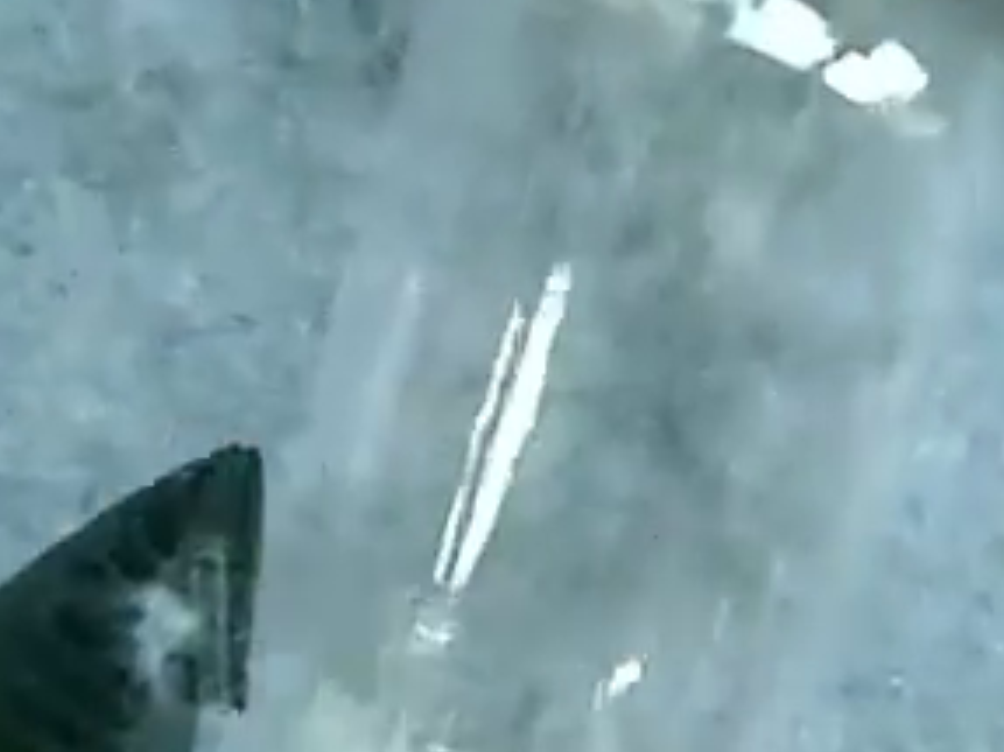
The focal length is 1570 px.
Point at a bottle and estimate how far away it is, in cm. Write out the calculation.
Pixel: (683, 162)
Opposite edges: (359, 251), (894, 415)
Apparent size = √((894 - 359)² + (415 - 251)²) = 560 px
Actual size ≈ 4.8 cm
Depth = focal length × actual size / apparent size = 1570 × 4.8 / 560 = 13.5 cm
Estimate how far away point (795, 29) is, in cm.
12.7
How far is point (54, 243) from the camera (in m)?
0.138
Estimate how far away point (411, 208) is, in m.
0.135
